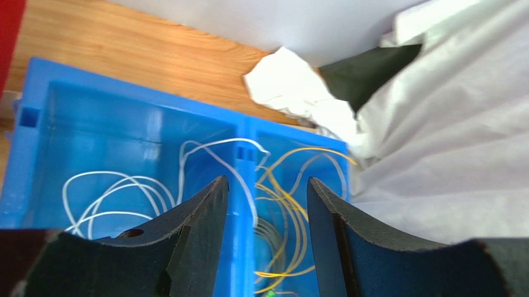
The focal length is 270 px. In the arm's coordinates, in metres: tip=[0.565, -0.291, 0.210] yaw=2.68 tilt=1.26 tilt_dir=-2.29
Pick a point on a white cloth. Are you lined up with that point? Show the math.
White cloth: at (438, 136)
Where the gripper would land, going straight down: (160, 206)
Offset right in the picture: about 0.238 m
Offset up in the picture: about 0.080 m
Picture right, in the arm's axes = (cos(yaw), sin(yaw)) = (cos(2.68), sin(2.68)) = (-0.895, 0.445)
Picture up, in the arm's axes = (-sin(yaw), cos(yaw)) = (-0.445, -0.895)
Move = offset right * picture right + offset up * picture up = 0.238 * (-0.895, 0.445) + 0.080 * (-0.445, -0.895) = (-0.249, 0.034) m
New position = tip + move = (0.565, -0.291) + (-0.249, 0.034) = (0.316, -0.257) m
Distance to move = sqrt((-0.249)^2 + 0.034^2) = 0.251 m
Lined up (within 0.02 m)? 0.251 >= 0.02, so no
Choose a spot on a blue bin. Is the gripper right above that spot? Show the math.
Blue bin: at (98, 123)
Where the gripper would land, going straight down: (160, 206)
Offset right in the picture: about -0.073 m
Offset up in the picture: about 0.064 m
Picture right, in the arm's axes = (cos(yaw), sin(yaw)) = (cos(2.68), sin(2.68)) = (-0.895, 0.445)
Picture up, in the arm's axes = (-sin(yaw), cos(yaw)) = (-0.445, -0.895)
Move = offset right * picture right + offset up * picture up = -0.073 * (-0.895, 0.445) + 0.064 * (-0.445, -0.895) = (0.037, -0.090) m
New position = tip + move = (0.565, -0.291) + (0.037, -0.090) = (0.602, -0.381) m
Distance to move = sqrt(0.037^2 + (-0.090)^2) = 0.097 m
Lined up (within 0.02 m)? 0.097 >= 0.02, so no
